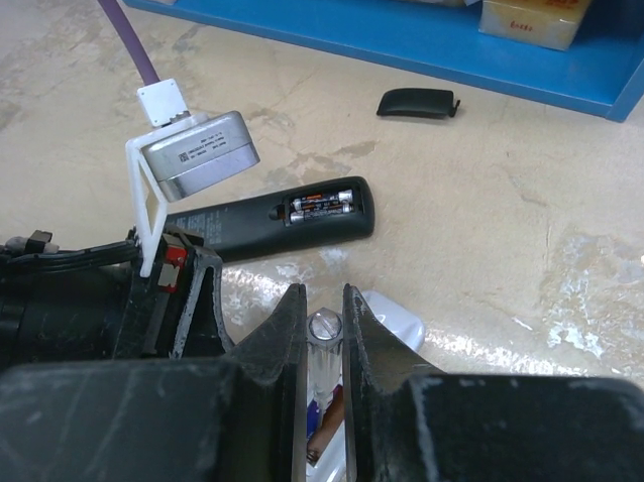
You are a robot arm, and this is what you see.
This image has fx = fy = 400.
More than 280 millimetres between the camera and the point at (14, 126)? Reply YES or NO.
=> YES.
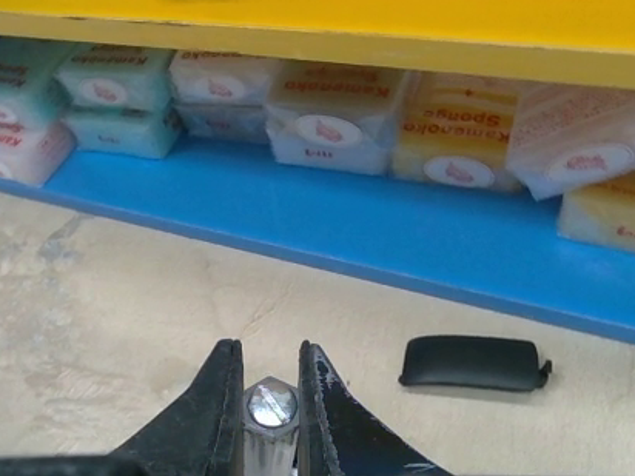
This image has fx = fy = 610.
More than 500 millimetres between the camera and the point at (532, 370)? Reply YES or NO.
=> NO.
